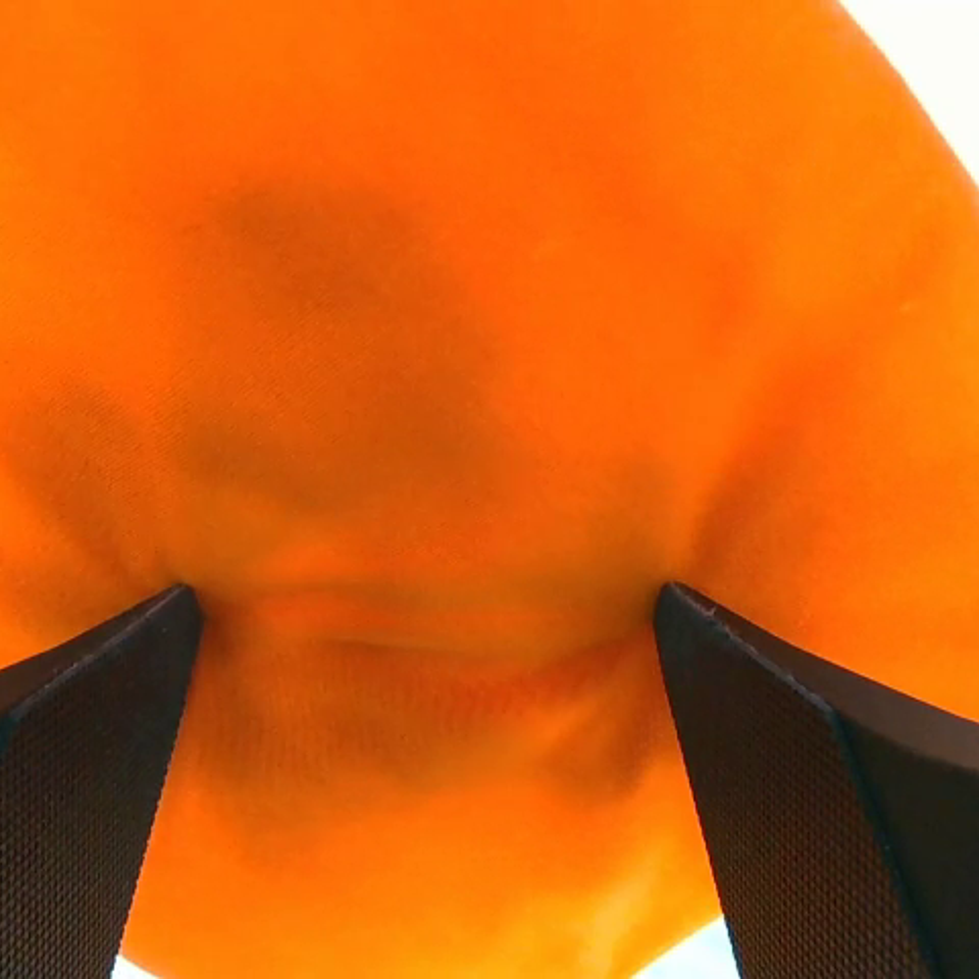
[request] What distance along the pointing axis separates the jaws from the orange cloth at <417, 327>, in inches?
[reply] About 0.5 in
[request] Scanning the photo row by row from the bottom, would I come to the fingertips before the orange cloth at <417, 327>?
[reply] Yes
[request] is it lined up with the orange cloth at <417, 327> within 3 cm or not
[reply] No
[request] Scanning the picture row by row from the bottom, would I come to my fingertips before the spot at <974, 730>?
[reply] No
